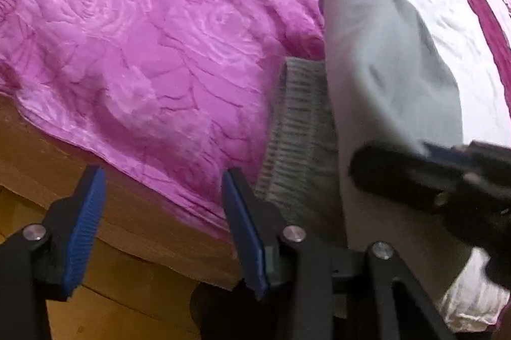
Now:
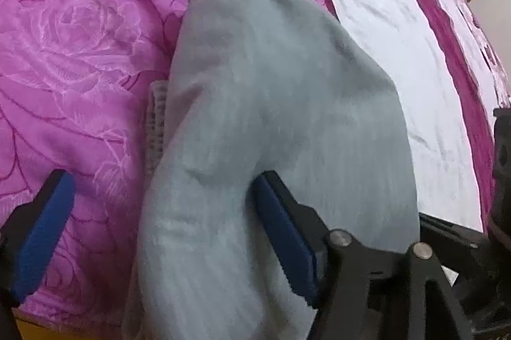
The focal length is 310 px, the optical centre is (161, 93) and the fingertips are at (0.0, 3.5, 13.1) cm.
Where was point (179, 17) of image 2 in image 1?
[294, 24]
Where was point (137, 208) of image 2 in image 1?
[266, 133]
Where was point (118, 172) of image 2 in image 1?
[256, 108]
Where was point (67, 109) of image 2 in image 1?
[222, 70]
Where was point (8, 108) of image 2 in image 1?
[187, 61]
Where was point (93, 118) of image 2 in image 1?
[240, 78]
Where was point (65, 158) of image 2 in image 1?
[223, 94]
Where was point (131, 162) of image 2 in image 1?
[263, 105]
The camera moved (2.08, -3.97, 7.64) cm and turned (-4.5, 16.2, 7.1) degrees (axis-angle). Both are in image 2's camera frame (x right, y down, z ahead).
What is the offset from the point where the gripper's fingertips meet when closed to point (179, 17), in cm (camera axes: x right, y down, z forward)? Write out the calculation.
Match in image 1: (294, 24)
Lens distortion: too large to triangulate
Depth ≈ 16.9 cm
Right of the camera = (x − centre x) × depth ÷ focal length = (179 − 161) × 16.9 ÷ 310 = 1.0 cm
Down from the camera = (y − centre y) × depth ÷ focal length = (17 − 93) × 16.9 ÷ 310 = -4.1 cm
From the fingertips = (right, down, depth) − fingertips = (1.0, -4.1, 16.9) − (0.0, 3.5, 13.1) = (1.0, -7.6, 3.8) cm
Between the fingers? no
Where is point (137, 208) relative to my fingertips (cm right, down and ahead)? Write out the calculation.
Match in image 1: (266, 133)
Lens distortion: small
With the camera's turn undone = (266, 133) rotated by (4.5, -16.2, -7.1) degrees = (177, 100)
Disparity in y = 100 − 208 = -108 px
Pixels from centre = 100 − 93 = 7 px
Depth = (focal length × move down − pixels from centre × move ahead) ÷ disparity = (310 × (-3.97) − 7 × 7.64) ÷ (-108) = (-1230.7 − 53.48) ÷ (-108) = -1284.18 ÷ (-108) = 11.9 cm
Right of the camera ≈ -1.0 cm
Down from the camera ≈ 4.6 cm
From the fingertips = (right, down, depth) − fingertips = (-1.0, 4.6, 11.9) − (0.0, 3.5, 13.1) = (-1.0, 1.1, -1.2) cm
Between the fingers? yes
